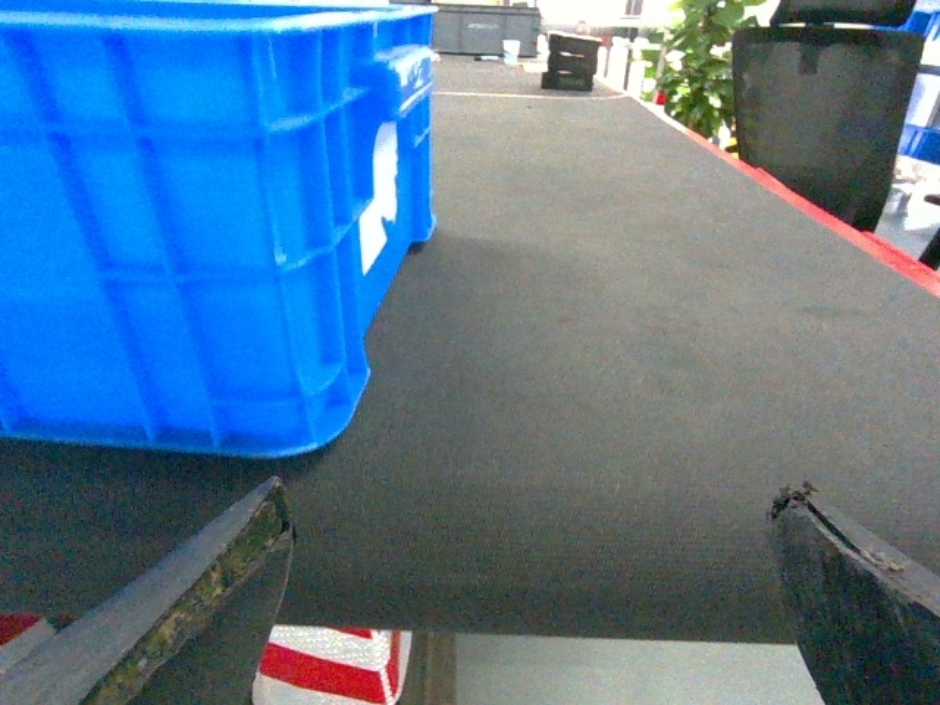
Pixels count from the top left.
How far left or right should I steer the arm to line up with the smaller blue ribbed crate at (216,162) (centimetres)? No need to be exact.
left: 10
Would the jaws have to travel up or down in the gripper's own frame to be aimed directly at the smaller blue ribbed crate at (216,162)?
up
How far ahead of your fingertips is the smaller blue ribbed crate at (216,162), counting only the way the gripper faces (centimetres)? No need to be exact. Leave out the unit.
12
